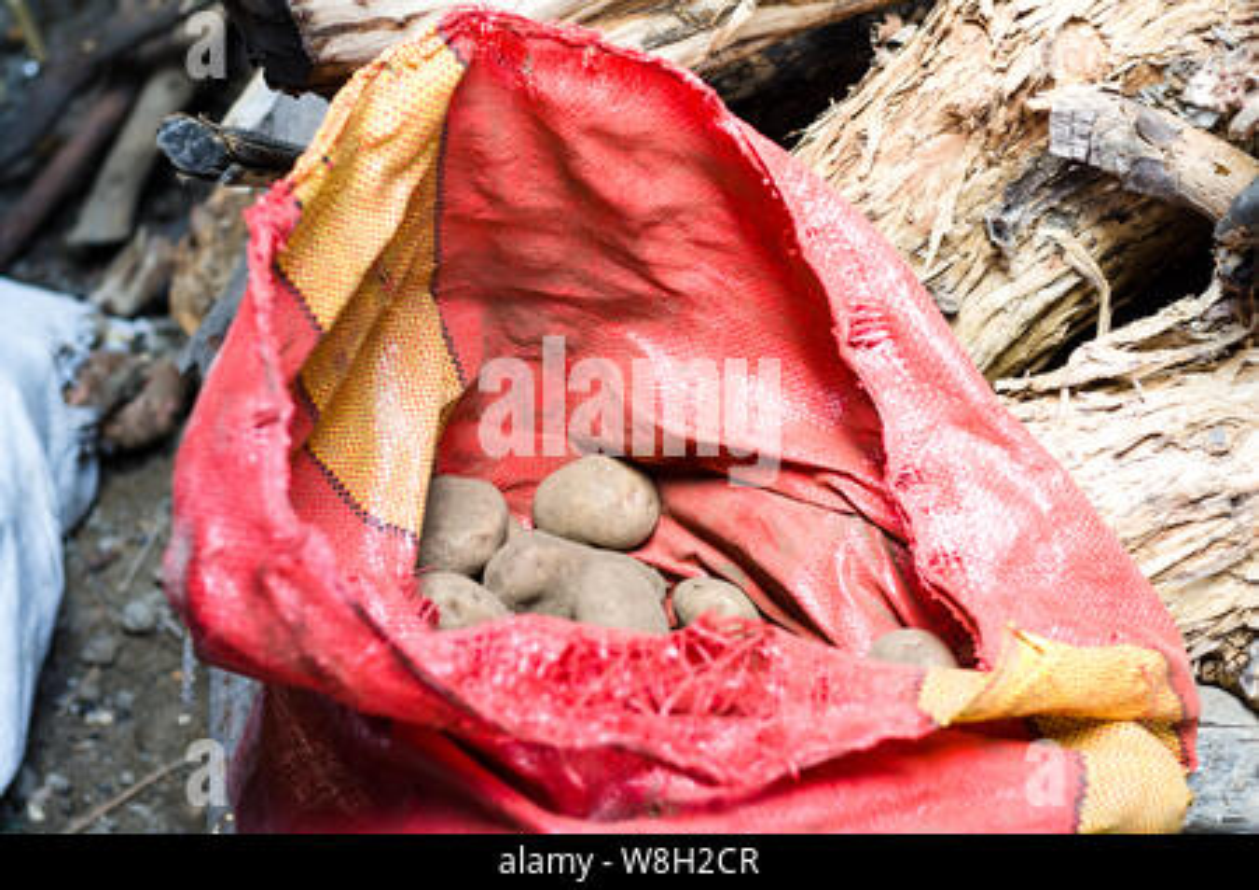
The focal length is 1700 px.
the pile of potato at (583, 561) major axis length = 0.267 m
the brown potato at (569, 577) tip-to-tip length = 0.089 m
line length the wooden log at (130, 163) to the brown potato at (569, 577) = 0.748 m
